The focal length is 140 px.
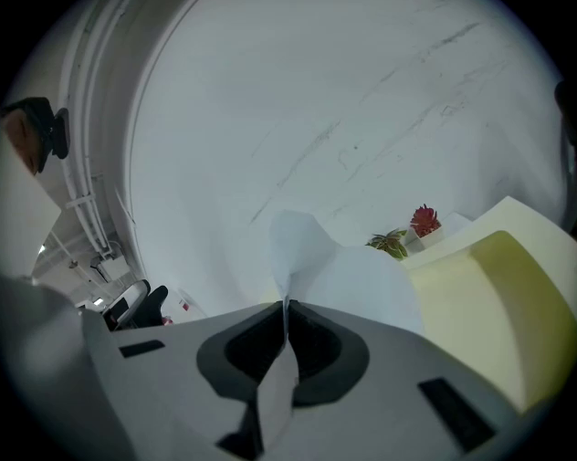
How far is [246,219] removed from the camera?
406mm

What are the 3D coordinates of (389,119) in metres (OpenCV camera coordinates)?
(0.195, -0.216, 0.188)

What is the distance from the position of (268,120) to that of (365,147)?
0.223 meters

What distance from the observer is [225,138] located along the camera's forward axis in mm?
324

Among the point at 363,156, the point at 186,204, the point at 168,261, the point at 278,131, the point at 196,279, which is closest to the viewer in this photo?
the point at 363,156

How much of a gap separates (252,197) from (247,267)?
0.863ft

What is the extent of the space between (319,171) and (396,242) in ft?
0.704

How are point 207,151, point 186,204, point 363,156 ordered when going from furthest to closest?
point 186,204 → point 207,151 → point 363,156

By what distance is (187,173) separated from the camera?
42.8 centimetres

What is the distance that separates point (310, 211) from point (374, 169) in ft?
0.549

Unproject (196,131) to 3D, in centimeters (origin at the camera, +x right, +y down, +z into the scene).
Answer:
(-30.0, -32.3, 34.6)

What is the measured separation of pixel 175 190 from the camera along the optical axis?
0.490m

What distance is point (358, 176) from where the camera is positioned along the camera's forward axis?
257mm

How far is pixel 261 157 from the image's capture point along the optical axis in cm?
31.3

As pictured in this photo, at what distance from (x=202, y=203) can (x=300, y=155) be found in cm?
38.9

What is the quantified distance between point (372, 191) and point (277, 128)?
0.830ft

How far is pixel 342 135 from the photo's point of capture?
0.235 meters

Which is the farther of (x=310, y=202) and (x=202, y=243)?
(x=202, y=243)

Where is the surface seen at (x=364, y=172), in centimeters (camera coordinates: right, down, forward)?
(15.5, -11.8, 24.9)

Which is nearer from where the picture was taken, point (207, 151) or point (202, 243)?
point (207, 151)

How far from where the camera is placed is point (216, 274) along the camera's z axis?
1.974 feet

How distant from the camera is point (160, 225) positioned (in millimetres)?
681

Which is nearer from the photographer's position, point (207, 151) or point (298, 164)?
point (298, 164)
